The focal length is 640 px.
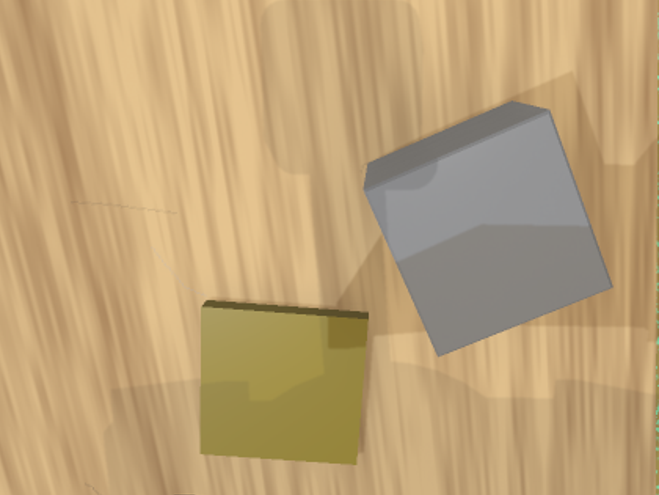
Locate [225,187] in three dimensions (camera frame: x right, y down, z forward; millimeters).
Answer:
(-30, -17, 189)

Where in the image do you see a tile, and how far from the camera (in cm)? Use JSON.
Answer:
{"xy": [281, 382], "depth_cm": 19.8}

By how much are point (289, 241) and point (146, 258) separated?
1.69 inches

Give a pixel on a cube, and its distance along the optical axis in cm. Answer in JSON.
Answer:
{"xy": [487, 225], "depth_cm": 14.1}

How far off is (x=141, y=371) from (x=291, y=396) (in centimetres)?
4.8

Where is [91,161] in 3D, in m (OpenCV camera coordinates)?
(-0.067, -0.025, 0.190)

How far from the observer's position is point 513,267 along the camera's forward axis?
0.470ft

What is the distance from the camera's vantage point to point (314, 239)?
191mm

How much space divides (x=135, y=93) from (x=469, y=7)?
0.10 meters

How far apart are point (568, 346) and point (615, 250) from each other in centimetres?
3.3

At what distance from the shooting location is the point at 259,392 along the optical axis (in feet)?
0.65

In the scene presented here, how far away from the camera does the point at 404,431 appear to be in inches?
8.09

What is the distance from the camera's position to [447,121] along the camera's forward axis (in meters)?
0.18

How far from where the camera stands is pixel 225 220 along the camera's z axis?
7.55 inches

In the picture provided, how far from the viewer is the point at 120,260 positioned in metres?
0.20

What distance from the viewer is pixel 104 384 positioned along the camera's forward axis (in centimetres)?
20.9
